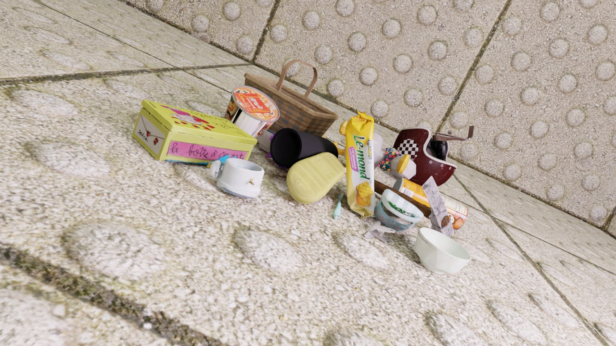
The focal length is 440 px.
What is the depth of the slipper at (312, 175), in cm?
96.4
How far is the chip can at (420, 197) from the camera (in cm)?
128.1
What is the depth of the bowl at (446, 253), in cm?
91.5
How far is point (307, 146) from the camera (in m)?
1.013
